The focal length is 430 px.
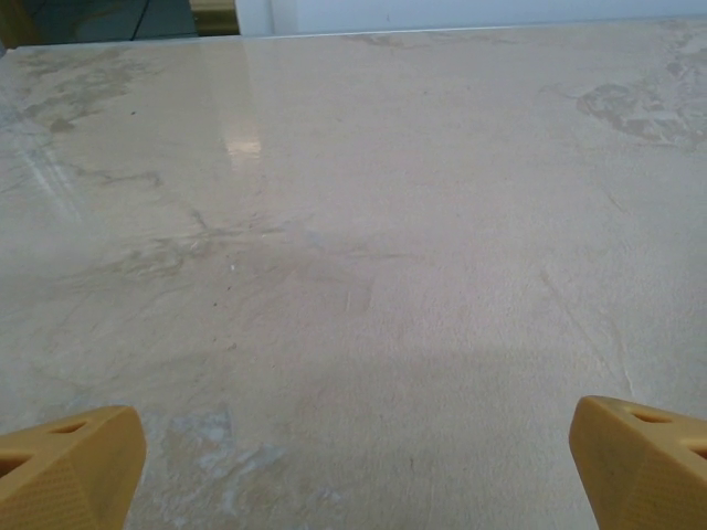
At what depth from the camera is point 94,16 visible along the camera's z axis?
2156 mm

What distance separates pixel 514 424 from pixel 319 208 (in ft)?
0.459

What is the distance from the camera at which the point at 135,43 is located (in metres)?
0.383

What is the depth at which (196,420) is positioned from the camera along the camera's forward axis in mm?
157

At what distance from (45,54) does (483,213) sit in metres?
0.396

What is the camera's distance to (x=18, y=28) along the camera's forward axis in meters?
1.781

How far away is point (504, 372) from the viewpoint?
0.168 meters

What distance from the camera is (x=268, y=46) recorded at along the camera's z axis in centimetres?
37.4

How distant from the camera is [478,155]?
0.866 ft

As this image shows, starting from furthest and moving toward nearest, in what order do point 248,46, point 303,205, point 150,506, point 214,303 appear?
point 248,46
point 303,205
point 214,303
point 150,506

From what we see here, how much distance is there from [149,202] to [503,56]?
0.299 metres

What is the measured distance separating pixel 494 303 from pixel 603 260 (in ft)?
0.208

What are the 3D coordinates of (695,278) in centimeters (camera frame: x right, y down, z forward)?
(16.1, 0.8, 19.8)

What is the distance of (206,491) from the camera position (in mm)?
141

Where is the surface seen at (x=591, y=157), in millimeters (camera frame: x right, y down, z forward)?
(148, -64, 260)

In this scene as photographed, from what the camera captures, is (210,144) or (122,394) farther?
(210,144)

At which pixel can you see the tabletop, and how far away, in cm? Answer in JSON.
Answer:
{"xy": [365, 199], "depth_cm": 23.7}

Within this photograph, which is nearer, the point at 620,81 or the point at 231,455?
the point at 231,455
